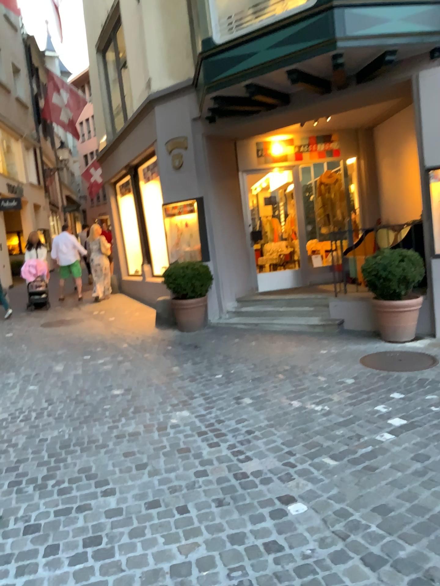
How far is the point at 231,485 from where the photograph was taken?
2.71 m

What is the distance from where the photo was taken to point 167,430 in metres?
3.57

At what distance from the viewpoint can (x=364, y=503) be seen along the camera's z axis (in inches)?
95.4

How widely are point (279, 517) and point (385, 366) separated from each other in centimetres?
270

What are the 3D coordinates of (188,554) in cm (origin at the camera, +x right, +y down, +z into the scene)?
(-14, 118, 216)

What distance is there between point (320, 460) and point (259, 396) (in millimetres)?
1286

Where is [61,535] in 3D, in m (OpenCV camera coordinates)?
(-0.76, 1.20, 2.35)

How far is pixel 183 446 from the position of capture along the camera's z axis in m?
3.27

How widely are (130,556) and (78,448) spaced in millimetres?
1316

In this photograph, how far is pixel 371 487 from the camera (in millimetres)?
2562

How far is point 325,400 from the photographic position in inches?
154

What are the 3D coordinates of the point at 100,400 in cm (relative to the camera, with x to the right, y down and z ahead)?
(-106, 102, 439)

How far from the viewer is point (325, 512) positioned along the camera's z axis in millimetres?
2377

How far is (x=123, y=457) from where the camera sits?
10.3ft

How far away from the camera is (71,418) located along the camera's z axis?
396cm
